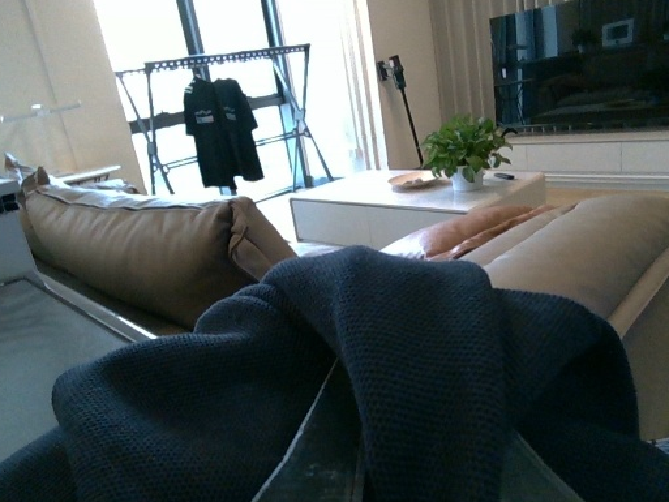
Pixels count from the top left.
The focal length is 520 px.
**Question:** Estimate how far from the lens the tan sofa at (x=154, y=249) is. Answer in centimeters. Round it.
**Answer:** The camera is 71cm from the tan sofa at (x=154, y=249).

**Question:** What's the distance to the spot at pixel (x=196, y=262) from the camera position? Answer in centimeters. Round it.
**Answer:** It's about 66cm away.

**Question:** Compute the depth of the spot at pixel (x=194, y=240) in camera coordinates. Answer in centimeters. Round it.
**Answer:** That's 66cm.

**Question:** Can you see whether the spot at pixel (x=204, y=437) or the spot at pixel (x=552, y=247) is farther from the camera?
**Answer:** The spot at pixel (x=552, y=247) is the farther one.

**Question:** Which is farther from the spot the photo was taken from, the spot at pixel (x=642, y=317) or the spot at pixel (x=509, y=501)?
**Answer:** It's the spot at pixel (x=642, y=317).

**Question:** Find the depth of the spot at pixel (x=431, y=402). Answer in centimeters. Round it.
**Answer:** That's 7cm.

